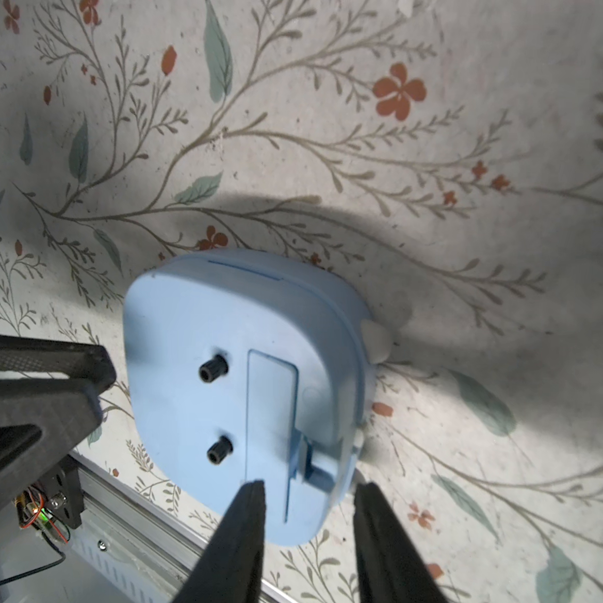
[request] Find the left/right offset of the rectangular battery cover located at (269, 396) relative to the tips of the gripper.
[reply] left 1.4 cm
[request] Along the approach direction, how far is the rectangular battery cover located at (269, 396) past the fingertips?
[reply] 2.0 cm
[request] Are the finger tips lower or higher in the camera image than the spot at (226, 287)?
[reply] lower
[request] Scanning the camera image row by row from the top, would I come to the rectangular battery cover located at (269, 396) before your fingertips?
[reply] yes
